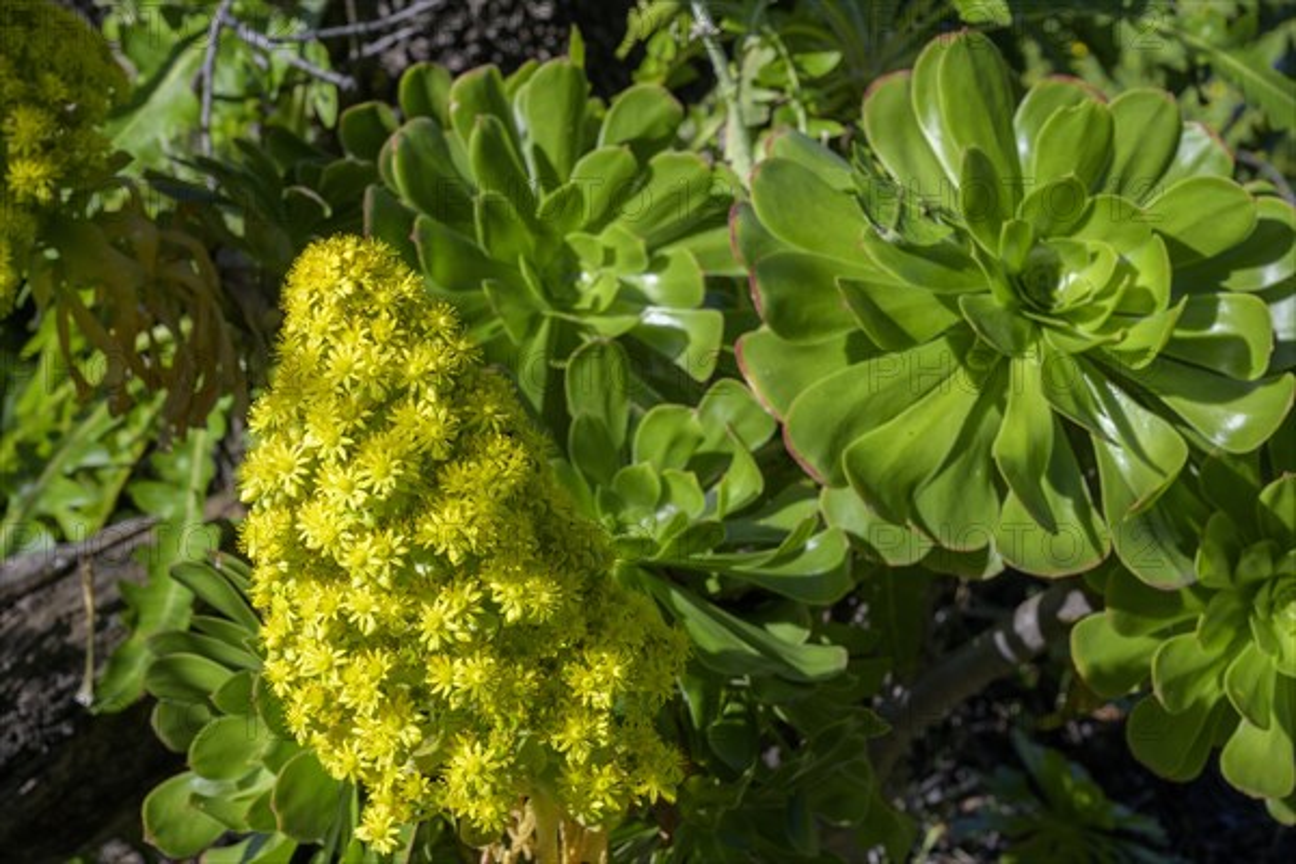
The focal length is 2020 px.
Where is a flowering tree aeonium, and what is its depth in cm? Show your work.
Pixel: (441, 579)
Edge pixels: (299, 260), (562, 843)
Size in pixels = √((562 − 299)² + (843 − 260)²) = 640 px
Real size ≈ 21.0 cm
Distance = focal length × real size ÷ size in pixels = 2020 × 21.0 ÷ 640 = 66.3 cm
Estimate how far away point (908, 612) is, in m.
0.96
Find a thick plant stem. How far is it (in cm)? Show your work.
Pixel: (977, 668)
Edge pixels: (871, 752), (1078, 588)
Size in pixels = √((1078 − 871)² + (752 − 588)²) = 264 px
Real size ≈ 12.4 cm
Distance = focal length × real size ÷ size in pixels = 2020 × 12.4 ÷ 264 = 94.9 cm
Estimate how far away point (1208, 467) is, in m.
0.81
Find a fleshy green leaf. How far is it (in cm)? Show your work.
Pixel: (305, 798)
Edge pixels: (303, 750), (309, 841)
Size in pixels = √((309 − 303)² + (841 − 750)²) = 91 px
Real size ≈ 3.3 cm
Distance = focal length × real size ÷ size in pixels = 2020 × 3.3 ÷ 91 = 73.3 cm
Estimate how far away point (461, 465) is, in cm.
66.3
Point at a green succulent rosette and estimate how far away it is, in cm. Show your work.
Pixel: (554, 214)
Edge pixels: (359, 106), (722, 318)
Size in pixels = √((722 − 359)² + (318 − 106)²) = 420 px
Real size ≈ 17.8 cm
Distance = focal length × real size ÷ size in pixels = 2020 × 17.8 ÷ 420 = 85.6 cm
